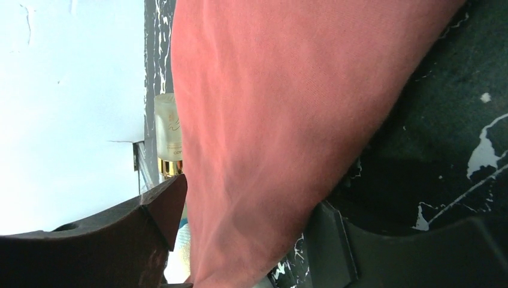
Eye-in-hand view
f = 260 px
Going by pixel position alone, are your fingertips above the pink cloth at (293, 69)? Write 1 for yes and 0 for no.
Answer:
0
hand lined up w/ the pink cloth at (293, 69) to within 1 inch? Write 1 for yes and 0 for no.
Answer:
0
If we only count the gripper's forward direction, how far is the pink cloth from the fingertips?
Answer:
~0.8 inches
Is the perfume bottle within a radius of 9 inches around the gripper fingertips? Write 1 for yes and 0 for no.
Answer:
1
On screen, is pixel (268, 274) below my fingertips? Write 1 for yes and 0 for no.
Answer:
1
